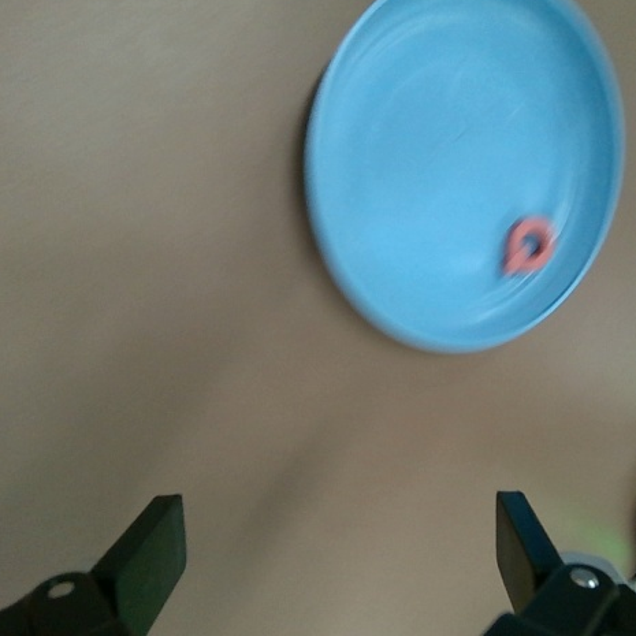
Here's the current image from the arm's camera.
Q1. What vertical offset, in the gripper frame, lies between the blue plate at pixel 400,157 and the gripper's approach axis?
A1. Up: 5.0 inches.

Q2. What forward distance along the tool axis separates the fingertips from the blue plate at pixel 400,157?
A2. Roughly 5.3 inches.

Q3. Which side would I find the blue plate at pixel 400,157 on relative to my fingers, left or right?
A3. Right.

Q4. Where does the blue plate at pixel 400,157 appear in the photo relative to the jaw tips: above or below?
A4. Above.

